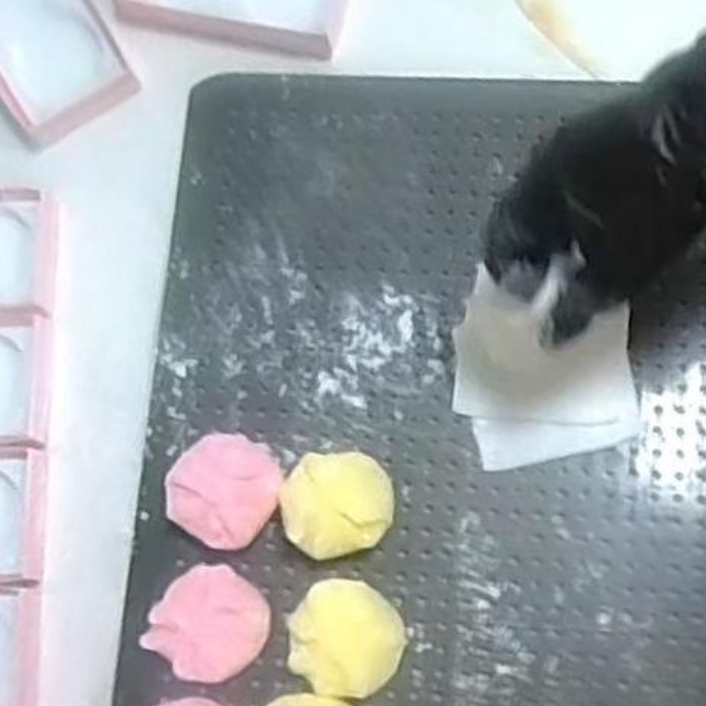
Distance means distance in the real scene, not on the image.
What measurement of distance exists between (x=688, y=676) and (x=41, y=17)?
0.556m

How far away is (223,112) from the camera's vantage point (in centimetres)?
67.4

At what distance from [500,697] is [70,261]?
0.365 m

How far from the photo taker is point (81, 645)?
0.603 metres

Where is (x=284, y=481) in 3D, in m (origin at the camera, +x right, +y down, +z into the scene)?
(-0.038, 0.074, 0.585)

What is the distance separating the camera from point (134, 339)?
2.099 ft

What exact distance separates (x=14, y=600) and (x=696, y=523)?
1.290ft

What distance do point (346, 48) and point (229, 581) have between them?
0.338 m

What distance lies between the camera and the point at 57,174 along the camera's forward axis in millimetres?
663

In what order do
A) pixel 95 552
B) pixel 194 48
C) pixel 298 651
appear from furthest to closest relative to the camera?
pixel 194 48 → pixel 95 552 → pixel 298 651

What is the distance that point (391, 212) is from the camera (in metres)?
0.641

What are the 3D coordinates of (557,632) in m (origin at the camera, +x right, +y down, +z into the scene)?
(0.116, 0.158, 0.560)

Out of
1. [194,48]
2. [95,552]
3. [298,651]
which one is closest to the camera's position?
[298,651]

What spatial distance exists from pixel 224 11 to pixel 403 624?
1.311ft

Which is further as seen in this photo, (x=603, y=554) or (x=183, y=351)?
(x=183, y=351)

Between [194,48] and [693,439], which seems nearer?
[693,439]

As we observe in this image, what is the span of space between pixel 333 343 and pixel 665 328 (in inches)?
7.85

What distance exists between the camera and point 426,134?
0.652 meters

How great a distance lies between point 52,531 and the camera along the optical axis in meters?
0.613

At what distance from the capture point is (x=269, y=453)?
0.606 metres

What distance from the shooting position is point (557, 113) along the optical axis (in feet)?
2.093

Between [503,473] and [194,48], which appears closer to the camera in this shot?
[503,473]

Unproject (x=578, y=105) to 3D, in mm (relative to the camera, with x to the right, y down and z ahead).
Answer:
(142, -154, 635)
